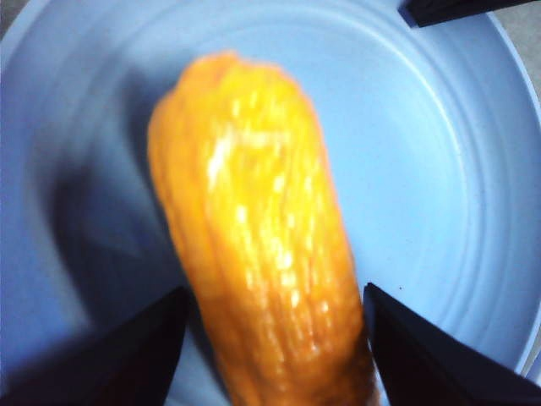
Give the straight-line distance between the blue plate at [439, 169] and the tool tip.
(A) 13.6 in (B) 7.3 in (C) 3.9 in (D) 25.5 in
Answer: C
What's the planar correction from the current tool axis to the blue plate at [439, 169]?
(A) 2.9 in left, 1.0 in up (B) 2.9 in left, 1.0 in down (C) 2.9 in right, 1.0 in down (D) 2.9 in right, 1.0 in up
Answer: D
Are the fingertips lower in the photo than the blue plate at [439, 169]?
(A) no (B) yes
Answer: B
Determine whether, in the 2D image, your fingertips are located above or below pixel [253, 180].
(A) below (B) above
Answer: A
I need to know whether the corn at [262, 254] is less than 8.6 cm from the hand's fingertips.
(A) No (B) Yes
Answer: B
